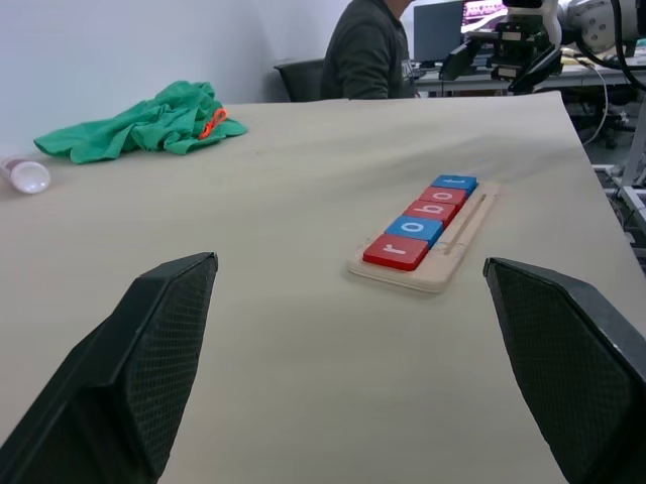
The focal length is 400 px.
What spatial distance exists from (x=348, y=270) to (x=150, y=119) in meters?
0.42

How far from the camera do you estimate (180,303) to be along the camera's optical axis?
0.08m

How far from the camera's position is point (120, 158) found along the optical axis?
1.875ft

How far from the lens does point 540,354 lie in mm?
77

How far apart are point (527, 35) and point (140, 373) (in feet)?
1.37

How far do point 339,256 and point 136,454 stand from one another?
0.660 ft

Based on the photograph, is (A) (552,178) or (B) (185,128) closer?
(A) (552,178)

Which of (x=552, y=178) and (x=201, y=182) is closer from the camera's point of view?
(x=552, y=178)

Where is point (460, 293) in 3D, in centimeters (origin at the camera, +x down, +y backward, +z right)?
(2.6, -20.5, 7.2)

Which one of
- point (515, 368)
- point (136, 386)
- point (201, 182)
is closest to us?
point (136, 386)

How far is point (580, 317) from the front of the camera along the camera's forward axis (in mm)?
67

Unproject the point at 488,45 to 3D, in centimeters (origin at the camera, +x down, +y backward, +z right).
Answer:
(-22.8, -44.9, 19.1)

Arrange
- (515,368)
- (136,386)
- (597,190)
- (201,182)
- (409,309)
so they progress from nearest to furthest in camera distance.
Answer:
(136,386), (515,368), (409,309), (597,190), (201,182)

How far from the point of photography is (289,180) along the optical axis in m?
0.40

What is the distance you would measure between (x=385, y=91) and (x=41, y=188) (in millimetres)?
665

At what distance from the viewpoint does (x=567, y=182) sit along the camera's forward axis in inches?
12.78

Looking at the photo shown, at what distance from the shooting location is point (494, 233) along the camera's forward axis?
263 mm

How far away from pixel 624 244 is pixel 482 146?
0.22 metres

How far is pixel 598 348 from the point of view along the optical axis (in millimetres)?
63

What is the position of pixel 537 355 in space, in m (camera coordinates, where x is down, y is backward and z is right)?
(0.022, -0.078, 0.043)

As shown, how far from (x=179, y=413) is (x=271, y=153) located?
464 millimetres

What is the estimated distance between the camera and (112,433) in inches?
2.32
